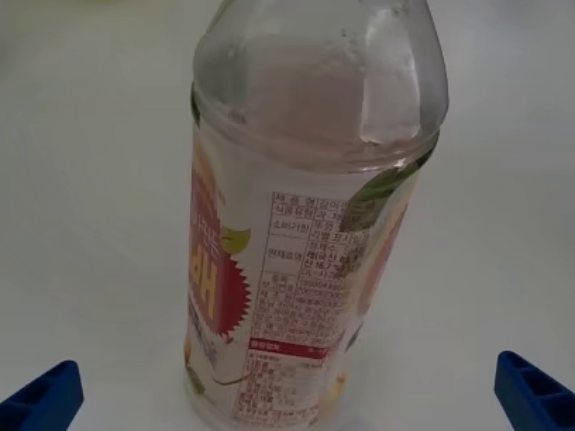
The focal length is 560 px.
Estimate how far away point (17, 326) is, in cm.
24.6
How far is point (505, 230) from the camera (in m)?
0.345
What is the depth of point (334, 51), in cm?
11.9
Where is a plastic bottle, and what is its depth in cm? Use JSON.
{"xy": [316, 106], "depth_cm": 12.2}
